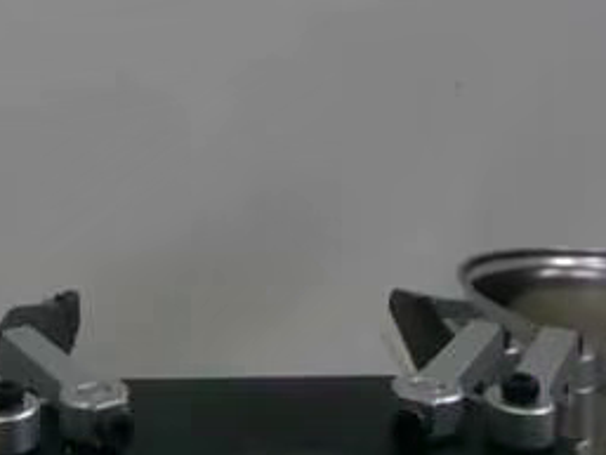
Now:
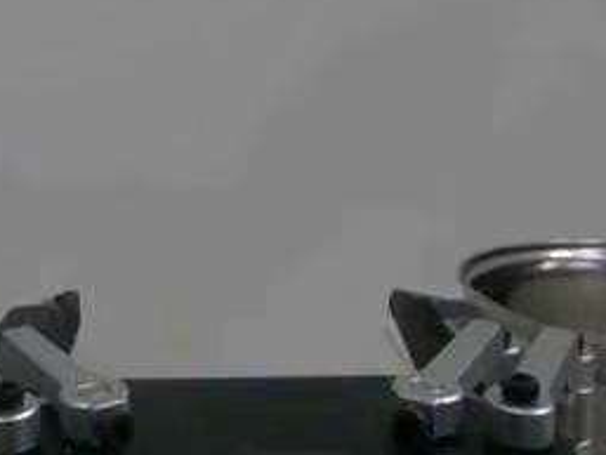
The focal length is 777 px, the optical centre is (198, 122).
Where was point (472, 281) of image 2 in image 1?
[473, 282]
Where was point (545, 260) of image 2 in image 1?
[548, 267]
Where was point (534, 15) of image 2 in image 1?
[545, 17]
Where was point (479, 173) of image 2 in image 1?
[482, 177]
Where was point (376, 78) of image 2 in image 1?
[380, 76]
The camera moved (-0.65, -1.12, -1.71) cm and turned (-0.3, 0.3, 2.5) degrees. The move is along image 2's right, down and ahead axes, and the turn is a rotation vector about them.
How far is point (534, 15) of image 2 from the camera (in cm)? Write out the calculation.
Match in image 1: (545, 17)
Lens distortion: small
Without the rotation = (545, 17) rotated by (0.3, -0.3, -2.5) degrees = (535, -2)
Disparity in y = -2 − 15 = -17 px
Pixels from centre = -2 − 122 = -124 px
Depth = (focal length × move down − pixels from centre × move ahead) / disparity = (777 × (-1.12) − (-124) × (-1.71)) / (-17) = (-870.24 − 212.04) / (-17) = -1082.28 / (-17) = 63.7 cm
